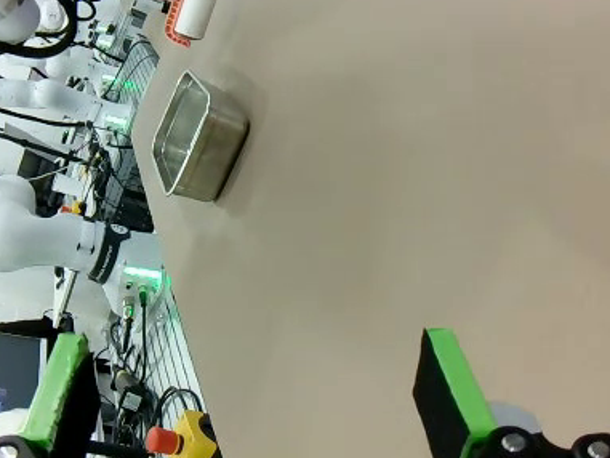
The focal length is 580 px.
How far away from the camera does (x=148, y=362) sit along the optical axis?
114.2 cm

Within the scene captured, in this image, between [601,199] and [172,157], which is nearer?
[601,199]

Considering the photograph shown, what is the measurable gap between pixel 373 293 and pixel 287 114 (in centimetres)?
24.9

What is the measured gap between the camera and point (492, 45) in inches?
13.42

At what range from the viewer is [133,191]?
224.1cm

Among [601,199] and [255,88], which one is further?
[255,88]

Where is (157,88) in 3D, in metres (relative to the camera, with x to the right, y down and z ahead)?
(-0.294, -0.279, 1.110)

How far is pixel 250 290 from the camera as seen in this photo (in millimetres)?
524

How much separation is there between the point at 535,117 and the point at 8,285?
3.780m

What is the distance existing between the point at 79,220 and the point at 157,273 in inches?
7.57

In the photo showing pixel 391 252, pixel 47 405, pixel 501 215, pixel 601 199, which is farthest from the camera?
pixel 391 252

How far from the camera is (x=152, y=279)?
1141 millimetres

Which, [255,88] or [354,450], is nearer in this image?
[354,450]

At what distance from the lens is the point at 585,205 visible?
25.8cm

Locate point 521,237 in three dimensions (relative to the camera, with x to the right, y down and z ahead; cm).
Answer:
(11.3, 0.6, 28.9)

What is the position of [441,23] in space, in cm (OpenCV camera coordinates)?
(9.9, -14.6, 39.1)

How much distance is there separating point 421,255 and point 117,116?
206.4 cm

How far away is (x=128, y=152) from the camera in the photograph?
2.162 meters

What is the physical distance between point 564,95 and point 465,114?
76mm

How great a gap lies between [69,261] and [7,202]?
17.2 centimetres

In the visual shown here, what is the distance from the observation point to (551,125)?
288 millimetres

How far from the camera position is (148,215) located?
237.2cm

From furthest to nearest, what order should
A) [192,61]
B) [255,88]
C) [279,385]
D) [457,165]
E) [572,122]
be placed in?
1. [192,61]
2. [255,88]
3. [279,385]
4. [457,165]
5. [572,122]
